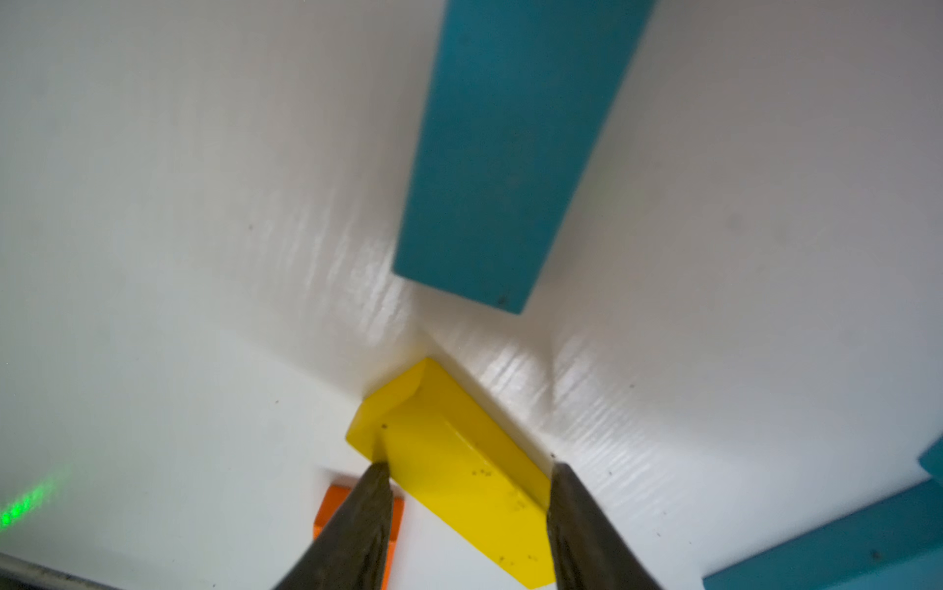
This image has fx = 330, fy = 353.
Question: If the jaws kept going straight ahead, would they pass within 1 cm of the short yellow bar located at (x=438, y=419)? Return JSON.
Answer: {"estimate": false}

